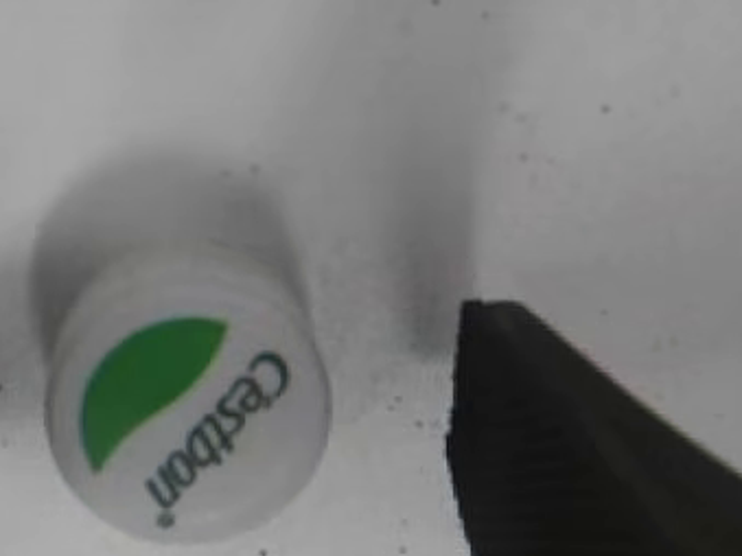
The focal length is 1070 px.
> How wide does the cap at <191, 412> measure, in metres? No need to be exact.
It measures about 0.03 metres.
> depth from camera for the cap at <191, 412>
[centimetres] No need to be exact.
The cap at <191, 412> sits about 11 centimetres away.
